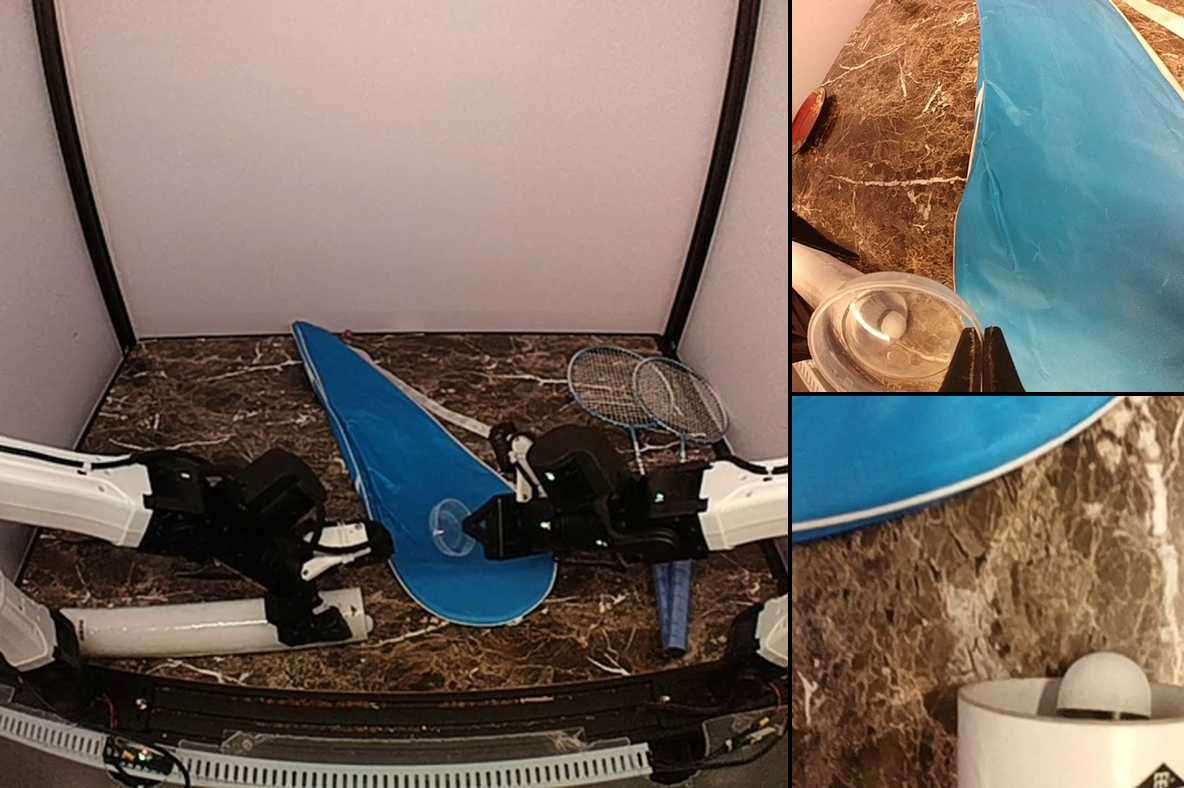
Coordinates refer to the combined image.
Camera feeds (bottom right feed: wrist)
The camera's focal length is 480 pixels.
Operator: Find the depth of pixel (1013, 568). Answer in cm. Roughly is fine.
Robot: The depth is 15 centimetres.
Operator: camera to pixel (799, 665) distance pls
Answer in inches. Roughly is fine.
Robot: That's 6 inches.
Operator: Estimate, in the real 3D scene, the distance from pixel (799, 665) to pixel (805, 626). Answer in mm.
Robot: Around 14 millimetres.
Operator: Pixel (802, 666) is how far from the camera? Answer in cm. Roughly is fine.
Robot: It's 16 centimetres away.
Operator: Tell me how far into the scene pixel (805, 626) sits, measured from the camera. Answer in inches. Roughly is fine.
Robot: It's roughly 6 inches from the lens.
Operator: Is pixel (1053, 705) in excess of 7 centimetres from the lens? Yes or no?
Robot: yes
